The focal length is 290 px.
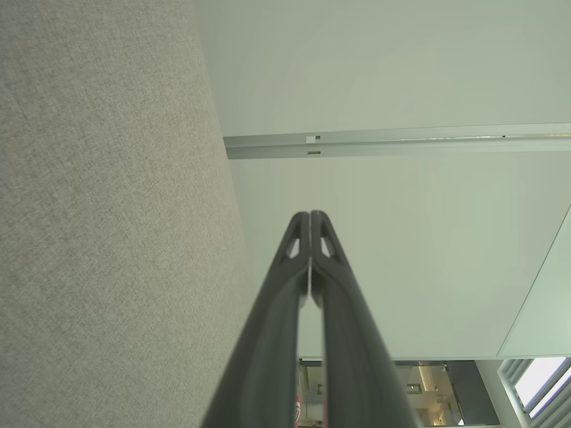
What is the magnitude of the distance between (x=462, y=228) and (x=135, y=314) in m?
0.858

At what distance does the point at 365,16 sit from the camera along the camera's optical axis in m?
0.574

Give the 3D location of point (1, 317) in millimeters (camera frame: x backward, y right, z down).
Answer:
(-136, -132, 49)

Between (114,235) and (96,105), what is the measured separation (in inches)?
3.39

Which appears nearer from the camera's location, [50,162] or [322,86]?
[50,162]

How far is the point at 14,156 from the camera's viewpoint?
0.456 ft

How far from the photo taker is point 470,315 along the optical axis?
0.988 m

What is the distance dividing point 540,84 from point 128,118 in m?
0.816

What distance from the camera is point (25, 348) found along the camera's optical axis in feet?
0.482

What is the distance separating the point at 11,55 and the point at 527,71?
0.835 meters

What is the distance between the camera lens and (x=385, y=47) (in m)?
0.599

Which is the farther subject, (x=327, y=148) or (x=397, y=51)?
(x=327, y=148)

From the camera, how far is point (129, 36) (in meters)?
0.213

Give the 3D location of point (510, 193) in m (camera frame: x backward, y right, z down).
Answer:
(-0.730, 0.603, -0.054)

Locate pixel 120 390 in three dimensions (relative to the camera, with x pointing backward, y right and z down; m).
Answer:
(-0.210, -0.116, 0.125)

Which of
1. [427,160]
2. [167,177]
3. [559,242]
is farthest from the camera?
[559,242]

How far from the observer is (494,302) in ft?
3.098

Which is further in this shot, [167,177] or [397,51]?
[397,51]

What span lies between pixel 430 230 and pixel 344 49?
0.550 metres

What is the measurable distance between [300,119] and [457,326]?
92.6 centimetres

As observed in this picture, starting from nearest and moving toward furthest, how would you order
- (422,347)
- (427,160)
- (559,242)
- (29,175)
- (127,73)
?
(29,175)
(127,73)
(427,160)
(559,242)
(422,347)

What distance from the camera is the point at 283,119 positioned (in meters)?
0.722

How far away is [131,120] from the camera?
0.218 metres
